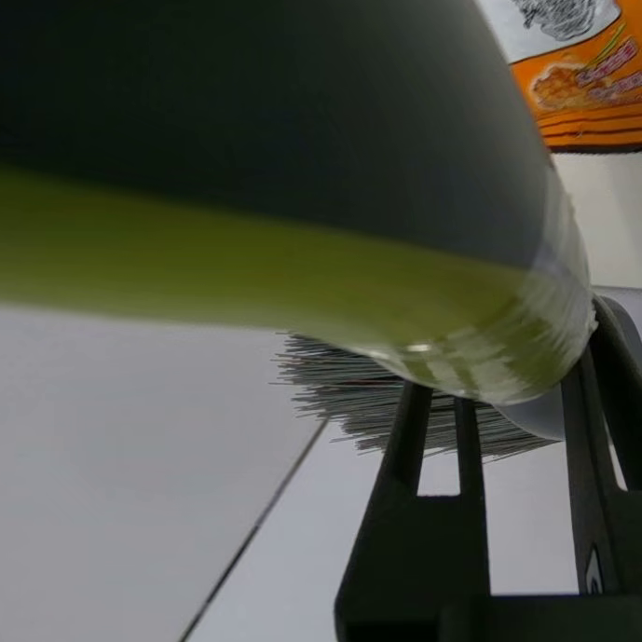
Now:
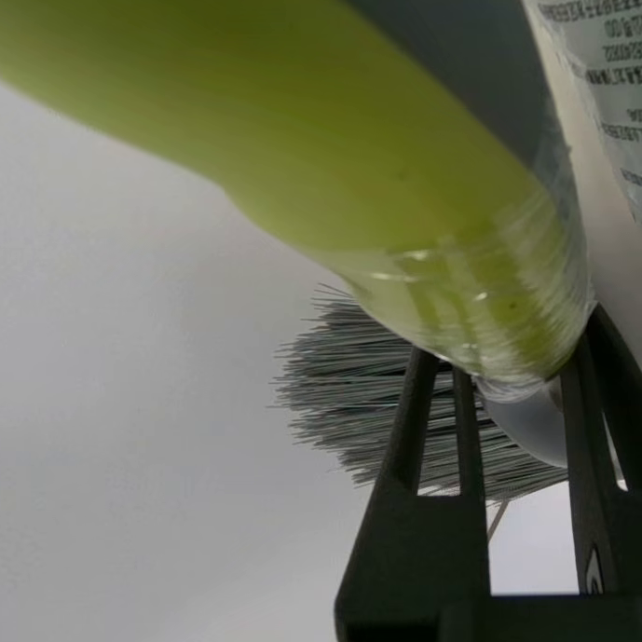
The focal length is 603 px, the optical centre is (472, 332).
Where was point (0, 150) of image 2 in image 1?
out of view
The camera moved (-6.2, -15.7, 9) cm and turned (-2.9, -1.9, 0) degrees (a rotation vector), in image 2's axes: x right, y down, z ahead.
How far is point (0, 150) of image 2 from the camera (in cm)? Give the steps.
Match in image 1: out of view, so can't triangulate
Depth ~ 16.4 cm
